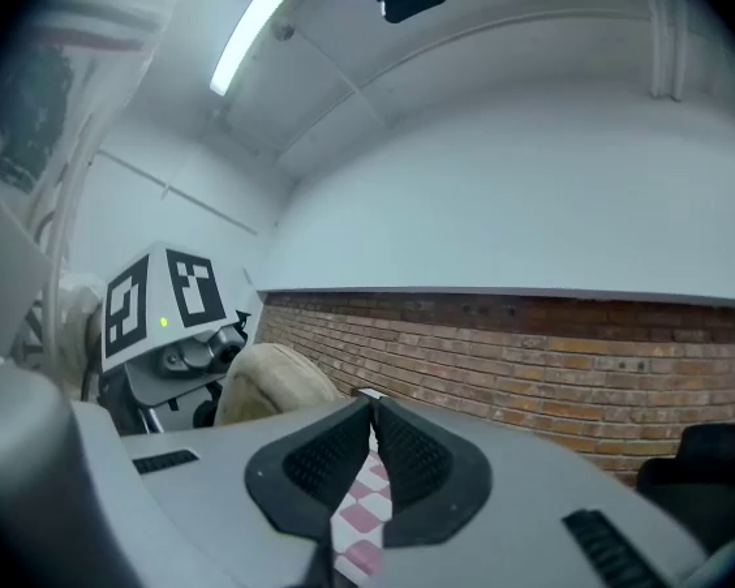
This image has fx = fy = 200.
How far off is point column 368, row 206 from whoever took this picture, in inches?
~54.6 inches.
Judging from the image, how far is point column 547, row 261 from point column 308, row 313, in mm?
~1588 millimetres.
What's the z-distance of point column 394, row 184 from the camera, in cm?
~128.5 centimetres.
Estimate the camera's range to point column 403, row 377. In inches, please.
~35.0 inches.
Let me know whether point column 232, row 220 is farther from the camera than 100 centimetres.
Yes.
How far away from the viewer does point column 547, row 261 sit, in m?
~0.549 metres.
